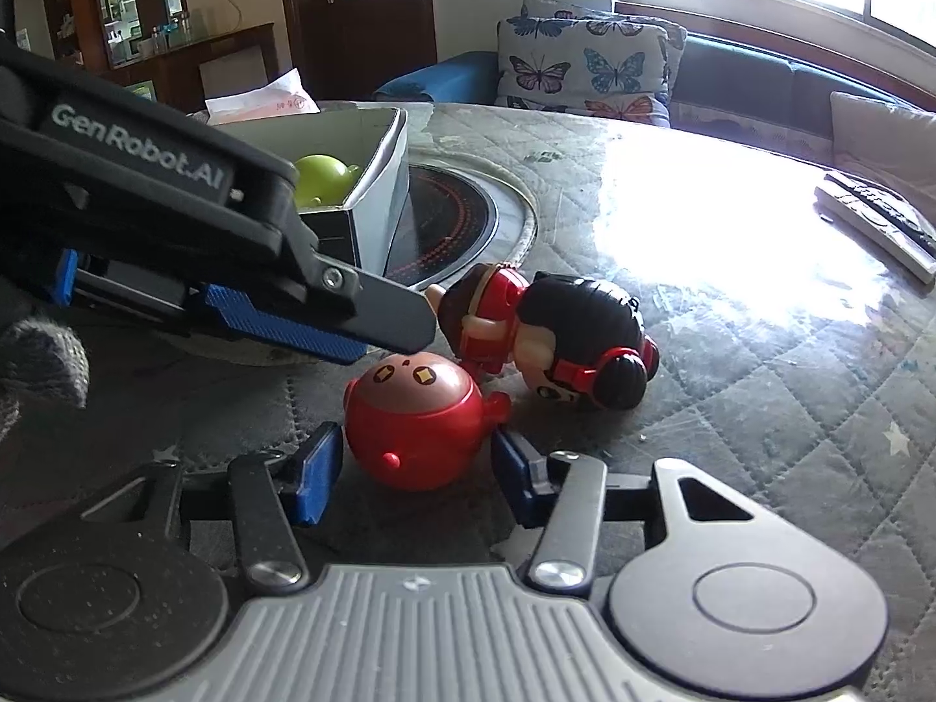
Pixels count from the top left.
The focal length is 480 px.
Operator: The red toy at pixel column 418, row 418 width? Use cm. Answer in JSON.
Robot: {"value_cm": 3.9}
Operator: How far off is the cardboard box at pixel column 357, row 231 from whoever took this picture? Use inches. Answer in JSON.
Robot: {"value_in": 8.6}
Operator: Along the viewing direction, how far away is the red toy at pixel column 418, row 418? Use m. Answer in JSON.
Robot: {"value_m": 0.124}
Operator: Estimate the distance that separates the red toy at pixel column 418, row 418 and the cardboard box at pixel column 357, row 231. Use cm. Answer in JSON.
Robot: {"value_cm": 11.9}
